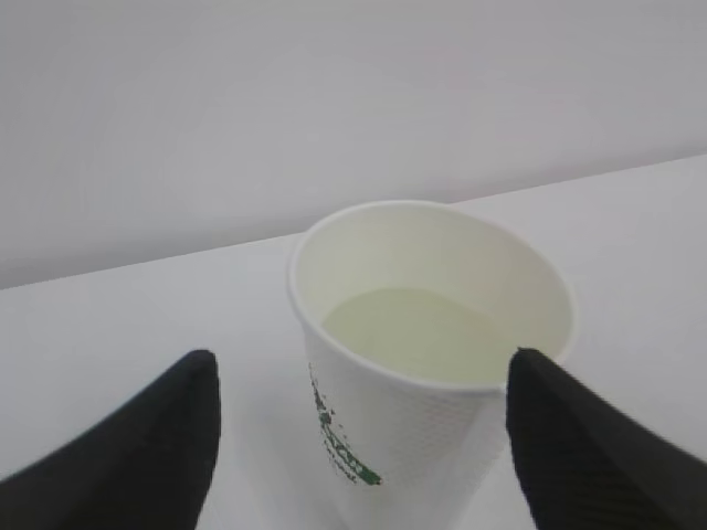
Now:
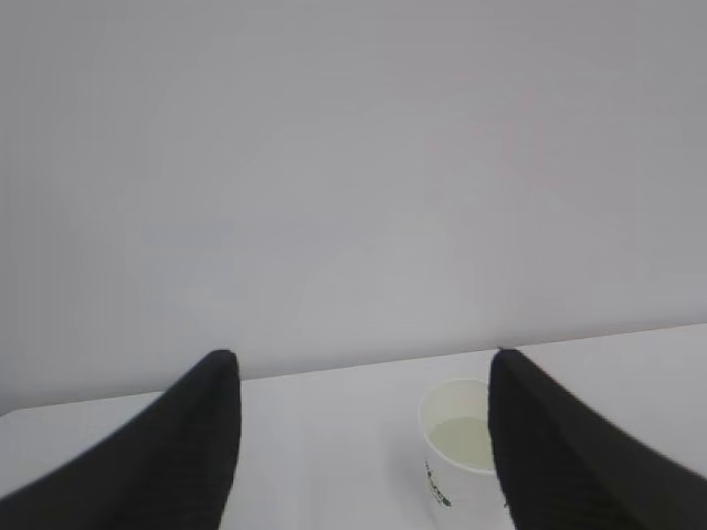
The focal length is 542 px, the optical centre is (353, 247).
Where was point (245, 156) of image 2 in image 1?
out of view
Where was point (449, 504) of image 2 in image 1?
[374, 479]
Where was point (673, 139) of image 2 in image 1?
out of view
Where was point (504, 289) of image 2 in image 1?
[409, 115]
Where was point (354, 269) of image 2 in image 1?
[142, 60]
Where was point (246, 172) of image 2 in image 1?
out of view
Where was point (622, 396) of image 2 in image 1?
[592, 258]
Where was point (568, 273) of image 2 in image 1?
[499, 87]
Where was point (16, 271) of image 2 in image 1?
out of view
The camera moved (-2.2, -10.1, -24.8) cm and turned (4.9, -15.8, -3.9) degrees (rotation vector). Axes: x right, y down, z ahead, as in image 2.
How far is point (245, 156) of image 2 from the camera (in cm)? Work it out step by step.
Match in image 1: out of view, so can't triangulate
Estimated depth ≈ 47.1 cm
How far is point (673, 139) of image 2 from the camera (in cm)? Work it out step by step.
Match in image 1: out of view, so can't triangulate
Estimated depth ≈ 52.3 cm
